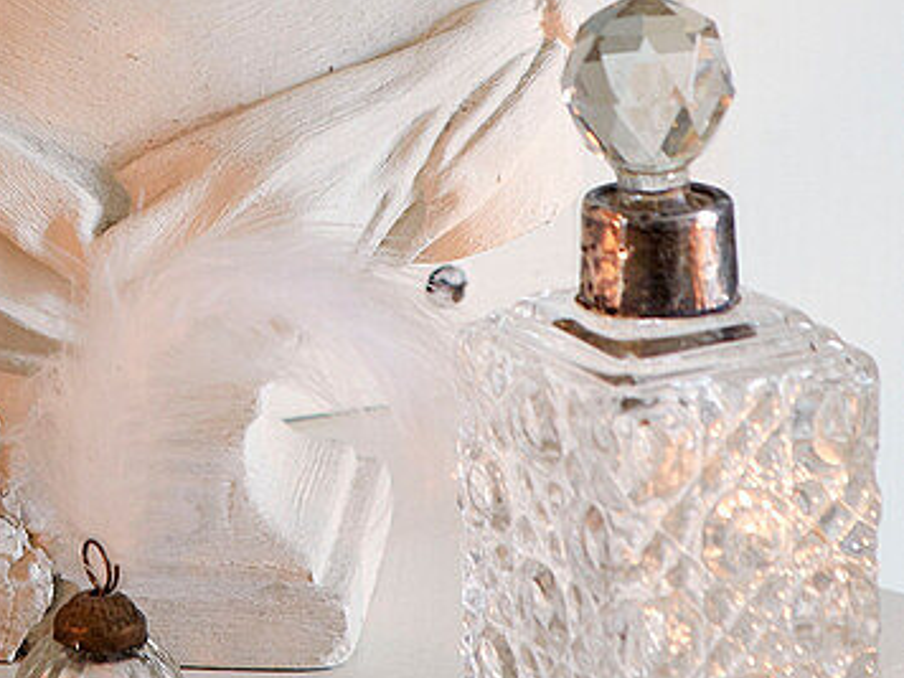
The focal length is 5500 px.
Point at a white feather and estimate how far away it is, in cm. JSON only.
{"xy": [219, 372], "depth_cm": 96.0}
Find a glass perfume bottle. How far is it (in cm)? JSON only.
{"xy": [671, 519], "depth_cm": 89.8}
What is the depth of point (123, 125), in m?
0.99
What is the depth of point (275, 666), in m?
0.99
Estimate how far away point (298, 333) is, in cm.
95.5
